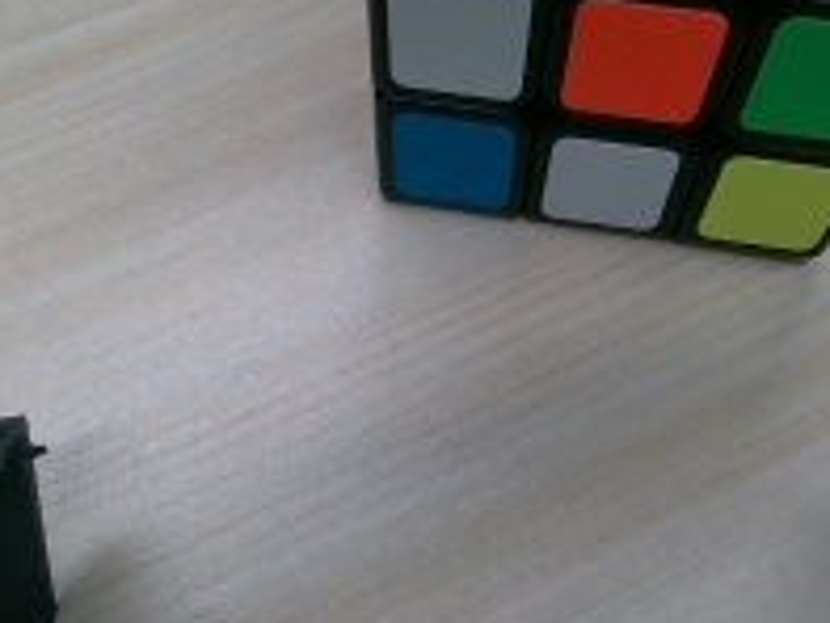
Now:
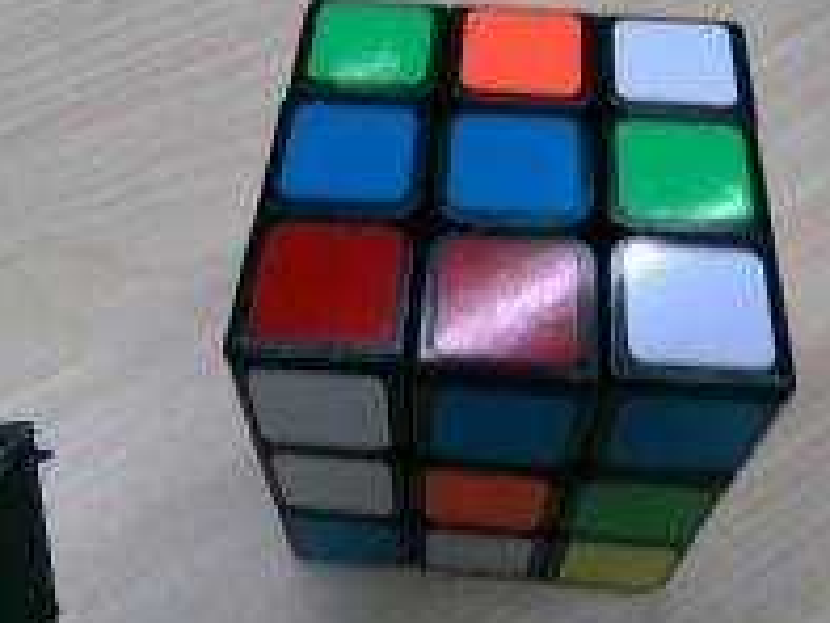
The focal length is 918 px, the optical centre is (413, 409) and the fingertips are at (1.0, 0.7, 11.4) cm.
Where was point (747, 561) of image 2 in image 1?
out of view
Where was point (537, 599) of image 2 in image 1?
[665, 263]
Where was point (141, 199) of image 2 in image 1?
out of view
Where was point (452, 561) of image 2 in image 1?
[571, 208]
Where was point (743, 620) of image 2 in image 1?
out of view
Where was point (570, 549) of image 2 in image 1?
[724, 171]
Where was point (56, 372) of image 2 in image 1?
[119, 7]
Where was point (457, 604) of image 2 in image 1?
[567, 263]
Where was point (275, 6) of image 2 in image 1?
out of view
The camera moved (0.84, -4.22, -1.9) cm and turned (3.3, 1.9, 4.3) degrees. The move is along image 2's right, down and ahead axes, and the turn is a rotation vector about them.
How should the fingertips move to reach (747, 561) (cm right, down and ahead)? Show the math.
In image 1: out of view, so can't triangulate
Estimated depth ≈ 13.9 cm
Right of the camera = (x - centre x) · depth / focal length = (747 - 413) · 13.9 / 918 = 5.1 cm
Down from the camera = (y - centre y) · depth / focal length = (561 - 409) · 13.9 / 918 = 2.3 cm
From the fingertips = (right, down, depth) - fingertips = (5.1, 2.3, 13.9) - (1.0, 0.7, 11.4) = (4.1, 1.6, 2.5) cm
Between the fingers? no
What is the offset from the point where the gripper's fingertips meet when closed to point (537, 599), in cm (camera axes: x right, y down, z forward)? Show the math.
In image 1: (665, 263)
Lens distortion: small
Without the rotation = (665, 263) rotated by (-3.3, -1.9, -4.3) degrees = (621, 301)
Shift in y = 301 - 599 = -298 px
Pixels from centre = 301 - 409 = -108 px
Depth = (focal length · move down - pixels from centre · move ahead) / shift = (918 · (-4.22) - (-108) · (-1.9)) / (-298) = (-3873.96 - 205.2) / (-298) = -4079.16 / (-298) = 13.7 cm
Right of the camera = (x - centre x) · depth / focal length = (537 - 413) · 13.7 / 918 = 1.9 cm
Down from the camera = (y - centre y) · depth / focal length = (599 - 409) · 13.7 / 918 = 2.8 cm
From the fingertips = (right, down, depth) - fingertips = (1.9, 2.8, 13.7) - (1.0, 0.7, 11.4) = (0.9, 2.1, 2.3) cm
Between the fingers? no
